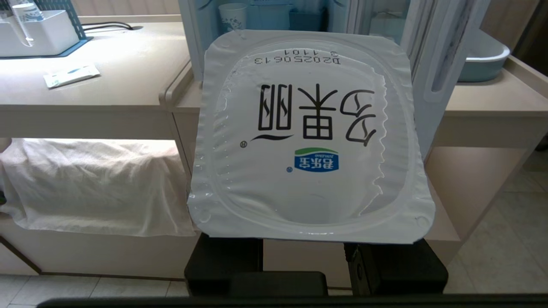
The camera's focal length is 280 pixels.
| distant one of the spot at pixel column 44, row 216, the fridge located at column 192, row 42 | spot at pixel column 44, row 216 |
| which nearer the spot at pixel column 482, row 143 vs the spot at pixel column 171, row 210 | spot at pixel column 482, row 143 |
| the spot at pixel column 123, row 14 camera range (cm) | 116.8 |
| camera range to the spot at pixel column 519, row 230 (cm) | 136.7 |
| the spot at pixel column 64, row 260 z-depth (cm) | 115.4 |
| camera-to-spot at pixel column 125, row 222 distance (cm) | 97.2 |
